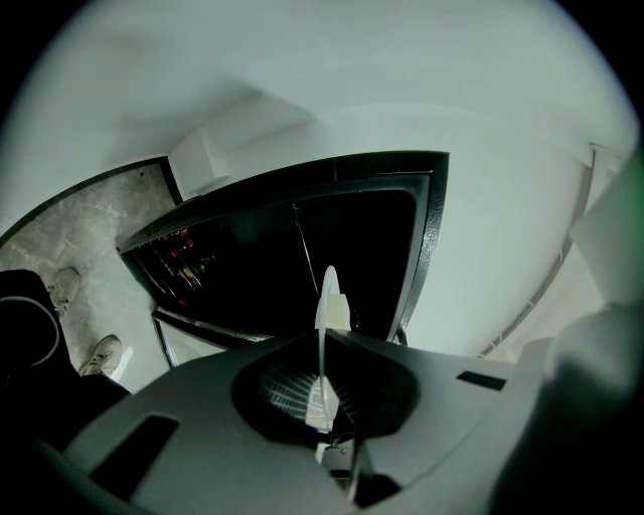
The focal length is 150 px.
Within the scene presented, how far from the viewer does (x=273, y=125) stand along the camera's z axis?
17.90 inches

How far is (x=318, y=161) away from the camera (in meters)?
0.122

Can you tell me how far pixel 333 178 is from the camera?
12.8 cm

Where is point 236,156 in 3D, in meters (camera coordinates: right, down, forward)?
(-0.368, -0.437, 0.538)

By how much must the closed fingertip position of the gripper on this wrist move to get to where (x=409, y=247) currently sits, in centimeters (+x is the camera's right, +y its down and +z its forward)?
(9.2, -6.4, 5.0)

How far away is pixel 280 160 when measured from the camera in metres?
0.540

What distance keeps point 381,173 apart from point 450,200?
0.661m

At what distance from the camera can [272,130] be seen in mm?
468

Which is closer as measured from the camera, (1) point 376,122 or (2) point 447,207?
(1) point 376,122

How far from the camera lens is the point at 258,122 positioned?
445mm

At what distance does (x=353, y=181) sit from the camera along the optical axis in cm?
12.7

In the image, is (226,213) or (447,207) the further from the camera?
(447,207)

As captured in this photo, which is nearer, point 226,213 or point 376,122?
point 226,213

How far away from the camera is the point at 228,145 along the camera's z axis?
0.507 meters

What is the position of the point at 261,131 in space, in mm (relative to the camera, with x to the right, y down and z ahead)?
(-237, -493, 471)

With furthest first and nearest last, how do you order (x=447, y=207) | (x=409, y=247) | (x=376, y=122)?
1. (x=447, y=207)
2. (x=376, y=122)
3. (x=409, y=247)

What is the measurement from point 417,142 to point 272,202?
1.988 ft

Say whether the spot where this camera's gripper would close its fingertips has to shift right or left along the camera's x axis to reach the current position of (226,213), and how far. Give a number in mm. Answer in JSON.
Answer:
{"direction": "left", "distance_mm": 130}

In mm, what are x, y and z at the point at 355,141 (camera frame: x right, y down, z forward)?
(123, -421, 467)

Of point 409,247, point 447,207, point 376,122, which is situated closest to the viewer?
point 409,247

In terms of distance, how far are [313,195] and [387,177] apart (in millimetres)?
71

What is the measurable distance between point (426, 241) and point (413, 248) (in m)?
0.017

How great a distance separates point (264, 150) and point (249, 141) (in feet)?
0.259

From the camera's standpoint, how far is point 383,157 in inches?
4.33

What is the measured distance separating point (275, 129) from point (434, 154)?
0.607 meters

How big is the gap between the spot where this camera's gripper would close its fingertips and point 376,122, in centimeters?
63.6
